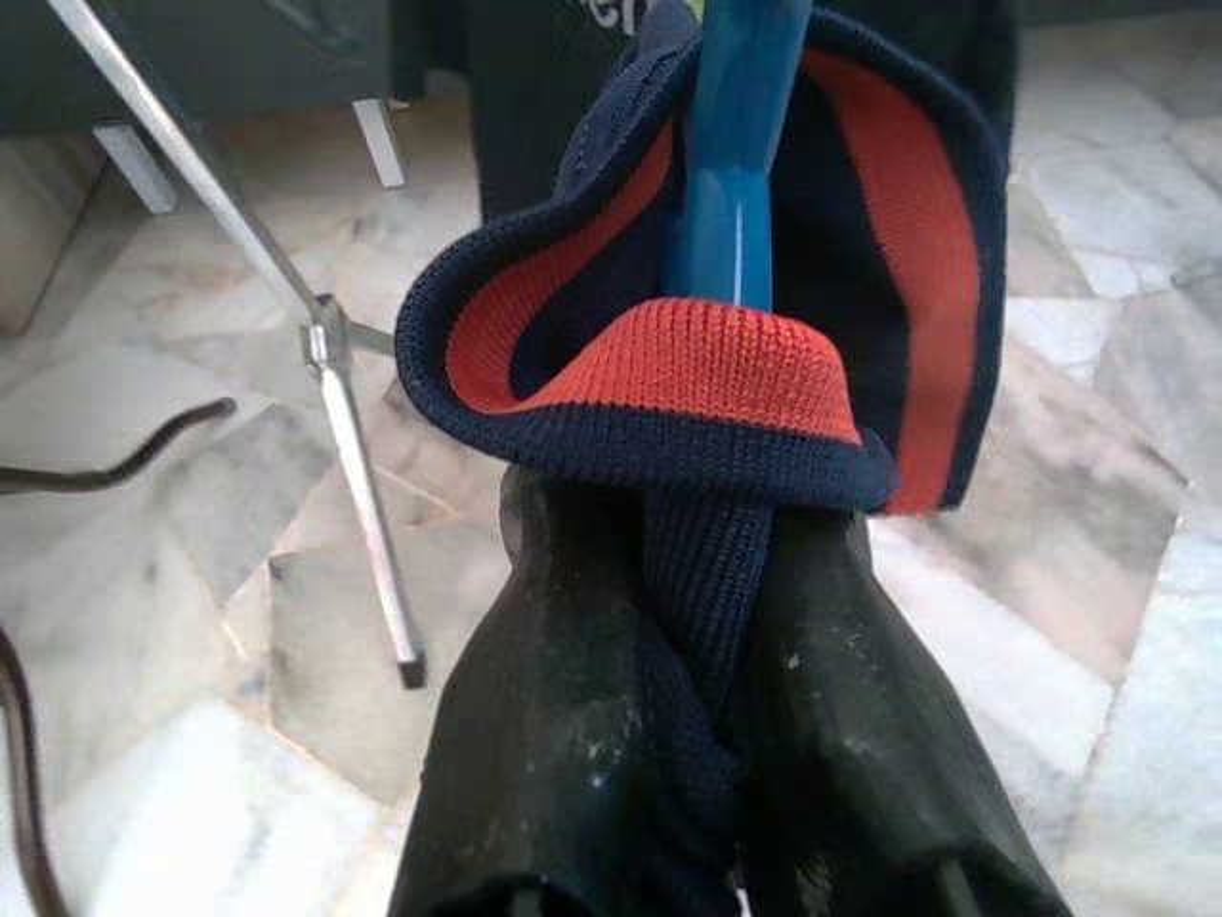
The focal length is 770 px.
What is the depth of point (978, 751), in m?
0.061
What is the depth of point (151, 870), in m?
0.729
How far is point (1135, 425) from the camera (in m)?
0.947
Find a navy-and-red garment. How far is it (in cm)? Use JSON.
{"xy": [541, 344], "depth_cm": 8.8}
